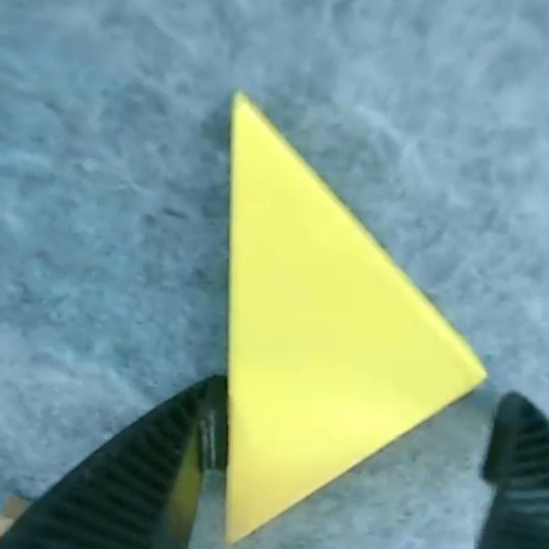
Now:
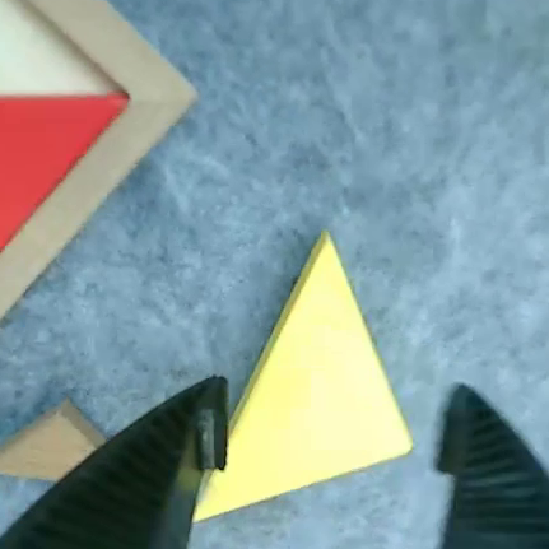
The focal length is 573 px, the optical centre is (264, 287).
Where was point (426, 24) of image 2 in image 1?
out of view
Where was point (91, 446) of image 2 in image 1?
hidden
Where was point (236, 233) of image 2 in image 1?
[98, 237]
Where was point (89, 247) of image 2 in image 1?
out of view
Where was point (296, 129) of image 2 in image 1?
[103, 70]
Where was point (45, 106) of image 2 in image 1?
out of view
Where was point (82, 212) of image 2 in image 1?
out of view
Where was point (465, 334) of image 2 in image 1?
[458, 267]
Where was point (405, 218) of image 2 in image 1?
[305, 137]
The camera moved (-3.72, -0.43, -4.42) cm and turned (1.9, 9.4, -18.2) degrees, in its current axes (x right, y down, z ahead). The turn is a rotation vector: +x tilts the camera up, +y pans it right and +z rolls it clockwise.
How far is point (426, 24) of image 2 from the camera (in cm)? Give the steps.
Match in image 1: out of view, so can't triangulate
Depth ≈ 12.7 cm
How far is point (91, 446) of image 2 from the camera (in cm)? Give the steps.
Match in image 1: hidden, so can't triangulate
Depth ≈ 16.5 cm
